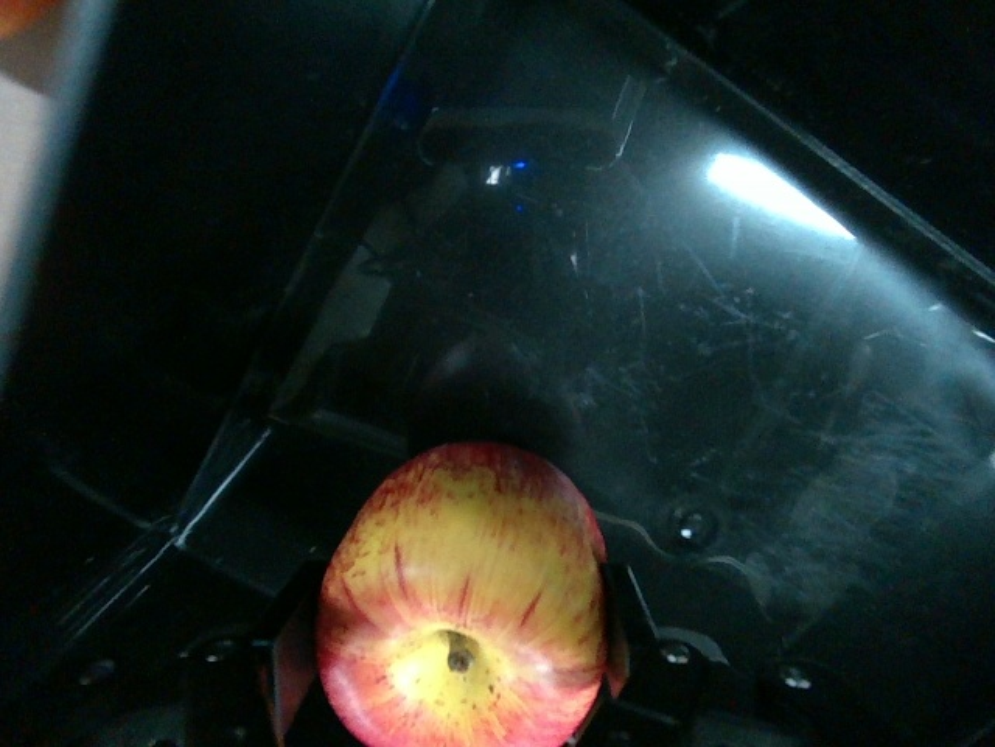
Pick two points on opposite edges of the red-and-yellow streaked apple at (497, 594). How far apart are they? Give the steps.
Physical size ~ 6.3 cm
Edge pixels: (321, 594), (603, 594)
Size in the image = 603 - 321 = 282 px
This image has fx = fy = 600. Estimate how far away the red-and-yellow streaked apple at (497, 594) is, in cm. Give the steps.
Distance from the camera = focal length * physical size / size in the image = 600 * 6.3 / 282 = 13.4 cm
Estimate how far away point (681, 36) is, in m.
0.147
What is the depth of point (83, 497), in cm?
13.9
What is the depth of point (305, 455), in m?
0.198
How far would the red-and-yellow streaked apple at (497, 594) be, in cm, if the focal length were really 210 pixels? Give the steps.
Distance from the camera = focal length * physical size / size in the image = 210 * 6.3 / 282 = 4.7 cm
